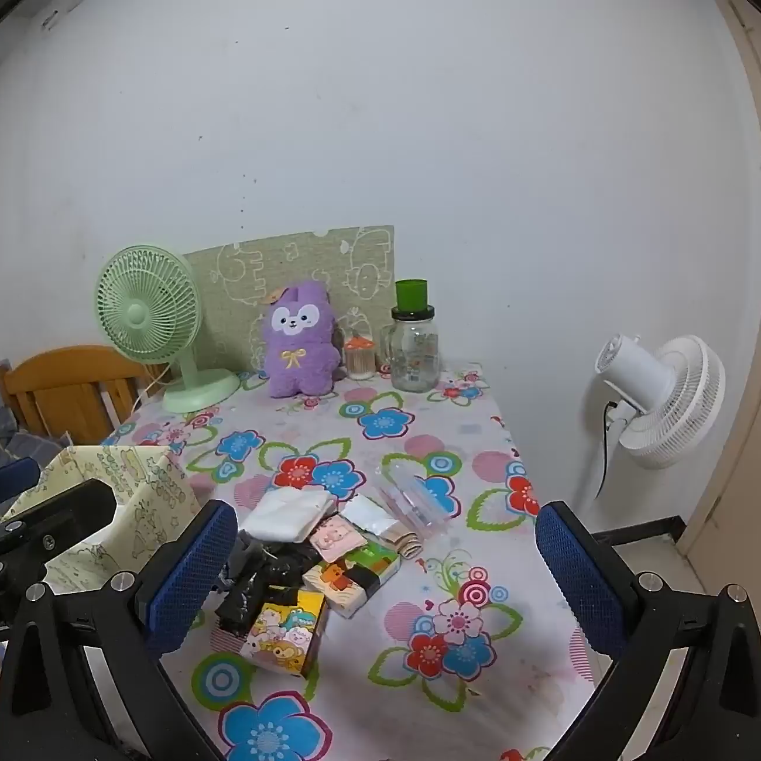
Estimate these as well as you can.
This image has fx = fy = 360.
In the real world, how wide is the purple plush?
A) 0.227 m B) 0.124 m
B
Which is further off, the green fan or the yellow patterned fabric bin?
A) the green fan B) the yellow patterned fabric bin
A
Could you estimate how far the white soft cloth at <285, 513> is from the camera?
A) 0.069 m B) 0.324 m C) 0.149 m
B
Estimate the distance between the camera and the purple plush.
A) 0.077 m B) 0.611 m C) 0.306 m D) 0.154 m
B
